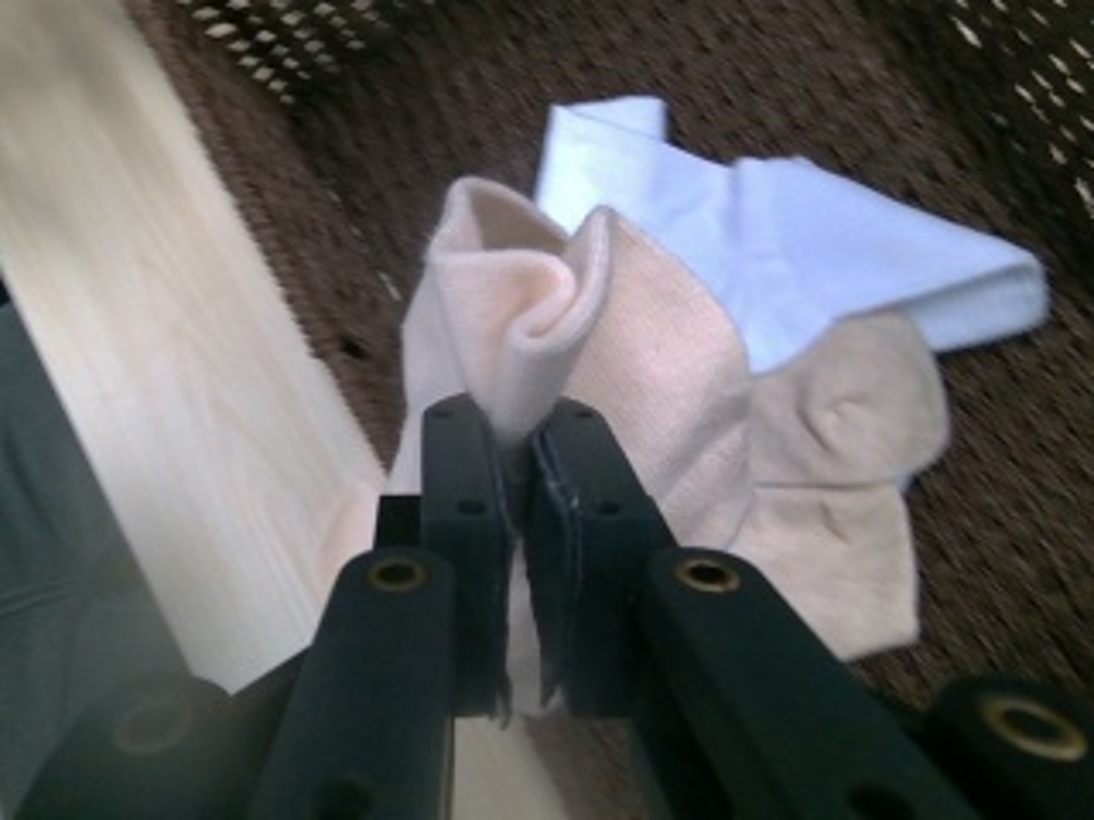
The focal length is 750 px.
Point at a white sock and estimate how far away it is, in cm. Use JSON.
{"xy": [815, 230], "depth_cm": 27.9}
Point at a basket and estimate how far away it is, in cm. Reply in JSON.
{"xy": [1051, 497], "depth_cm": 27.5}
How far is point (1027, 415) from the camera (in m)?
0.279
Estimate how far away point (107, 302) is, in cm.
37.0
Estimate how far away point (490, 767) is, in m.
0.312
